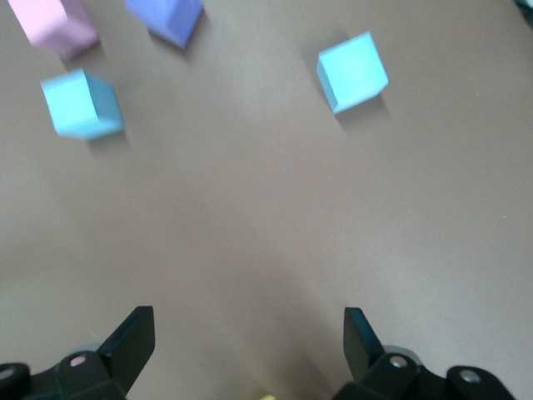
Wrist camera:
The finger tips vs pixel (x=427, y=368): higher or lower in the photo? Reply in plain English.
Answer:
In the photo, the finger tips appear higher than pixel (x=427, y=368).
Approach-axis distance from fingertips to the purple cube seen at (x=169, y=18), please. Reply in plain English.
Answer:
Looks like 23.9cm.
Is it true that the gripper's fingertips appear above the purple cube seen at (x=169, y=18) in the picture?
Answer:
No.
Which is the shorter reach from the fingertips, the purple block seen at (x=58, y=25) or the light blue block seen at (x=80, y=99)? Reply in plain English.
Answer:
The closer one is the light blue block.
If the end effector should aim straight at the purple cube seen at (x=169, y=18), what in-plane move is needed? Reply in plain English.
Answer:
10.8cm left and 26.1cm up.
